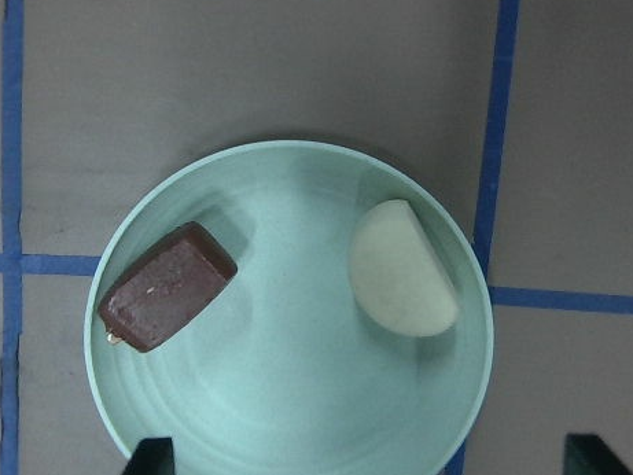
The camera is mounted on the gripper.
How far is pixel 148,302 located from pixel 76,315 in cm? Number only.
Answer:
7.0
How far is pixel 128,7 located from pixel 385,334 in cm? Number only.
Answer:
20.9
How far is pixel 257,315 located from pixel 556,234 in cm? Number only.
Answer:
16.2
Pixel 385,334 — depth in cm? Number only.
Answer:
33.6
Is pixel 257,315 more than 20 cm from where the picture was taken? Return a boolean.
Answer:
True
Is pixel 76,315 nearer the camera than pixel 148,302, or is it the reverse?
Answer:
pixel 148,302
What's the range from the camera to pixel 128,7 in cm? Number only.
Answer:
30.7
